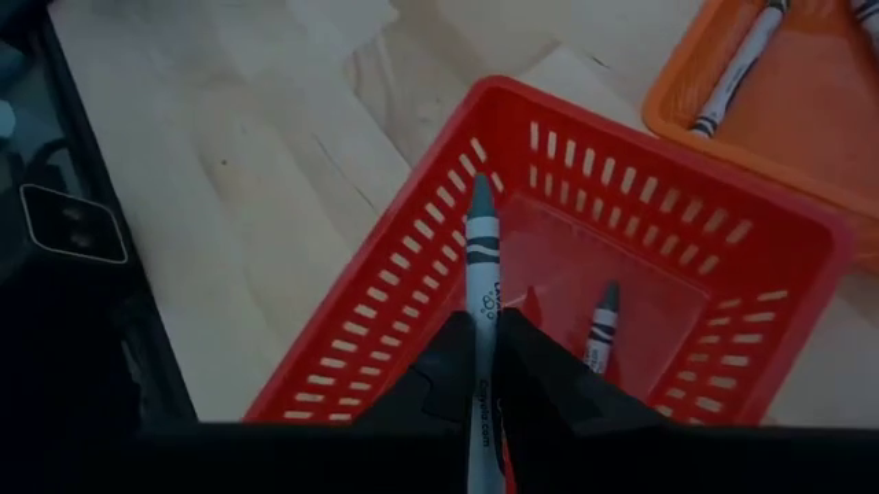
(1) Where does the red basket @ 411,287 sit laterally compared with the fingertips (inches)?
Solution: Left 1 in
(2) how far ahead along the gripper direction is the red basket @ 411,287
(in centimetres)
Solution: 6 cm
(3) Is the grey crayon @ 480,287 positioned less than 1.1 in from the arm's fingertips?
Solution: Yes
